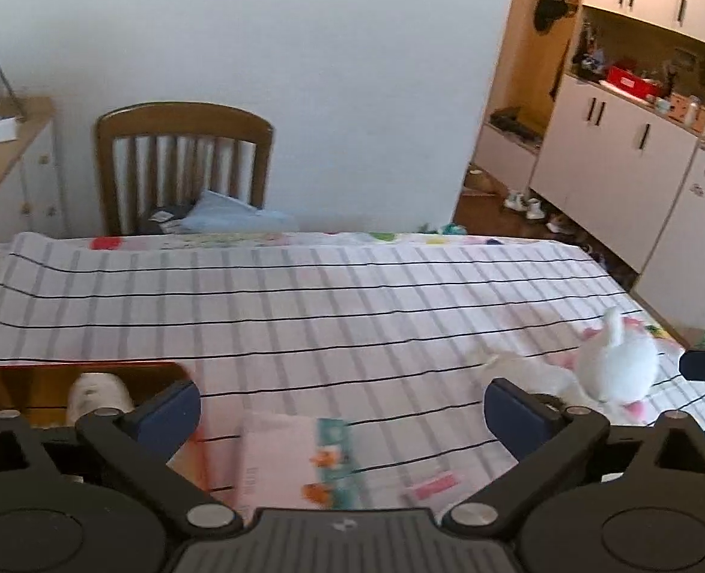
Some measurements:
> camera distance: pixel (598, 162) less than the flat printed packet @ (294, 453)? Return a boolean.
false
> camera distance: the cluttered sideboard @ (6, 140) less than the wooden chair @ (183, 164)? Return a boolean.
true
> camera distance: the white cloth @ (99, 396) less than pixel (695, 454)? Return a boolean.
false
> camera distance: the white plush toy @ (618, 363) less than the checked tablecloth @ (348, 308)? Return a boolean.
true
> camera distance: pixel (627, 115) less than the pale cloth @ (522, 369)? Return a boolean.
false
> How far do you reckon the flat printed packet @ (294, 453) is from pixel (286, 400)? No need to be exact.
3 in
